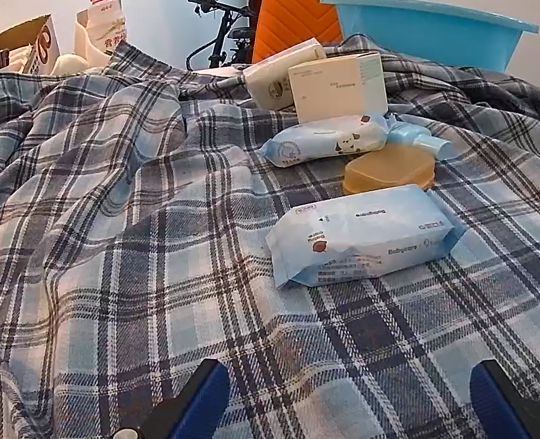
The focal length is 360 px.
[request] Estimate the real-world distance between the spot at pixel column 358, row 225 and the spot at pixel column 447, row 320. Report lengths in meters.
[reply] 0.059 meters
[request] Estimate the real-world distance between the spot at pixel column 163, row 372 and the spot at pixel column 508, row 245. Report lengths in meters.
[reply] 0.186 meters
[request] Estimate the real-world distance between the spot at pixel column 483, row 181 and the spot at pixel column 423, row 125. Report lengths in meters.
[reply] 0.078 meters
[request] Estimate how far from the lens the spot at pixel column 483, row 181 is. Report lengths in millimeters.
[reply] 226 millimeters
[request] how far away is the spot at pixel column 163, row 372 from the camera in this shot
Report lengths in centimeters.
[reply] 13.4 centimeters
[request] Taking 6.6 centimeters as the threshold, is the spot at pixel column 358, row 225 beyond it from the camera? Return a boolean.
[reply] true
